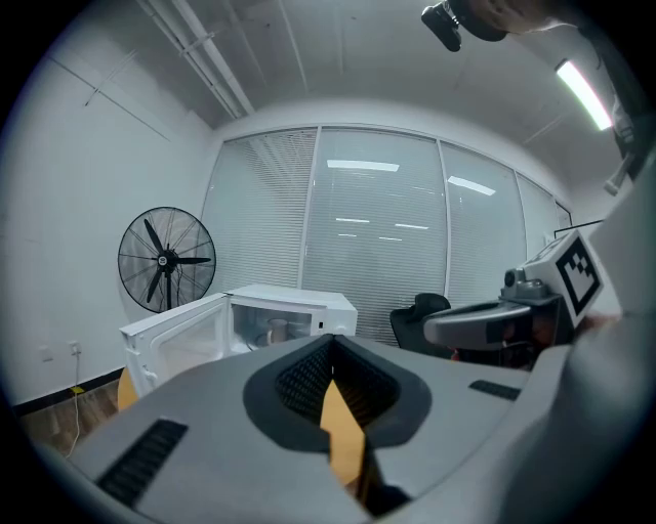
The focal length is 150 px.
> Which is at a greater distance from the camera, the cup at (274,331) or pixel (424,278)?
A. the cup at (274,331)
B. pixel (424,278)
B
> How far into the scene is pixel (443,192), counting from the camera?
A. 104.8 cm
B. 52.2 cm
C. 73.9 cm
A
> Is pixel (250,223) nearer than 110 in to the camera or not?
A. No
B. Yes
B
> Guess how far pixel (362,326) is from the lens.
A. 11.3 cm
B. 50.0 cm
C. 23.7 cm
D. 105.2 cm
D
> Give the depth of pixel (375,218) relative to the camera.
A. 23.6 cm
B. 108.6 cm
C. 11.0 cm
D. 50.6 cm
B
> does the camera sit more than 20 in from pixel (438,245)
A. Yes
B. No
A
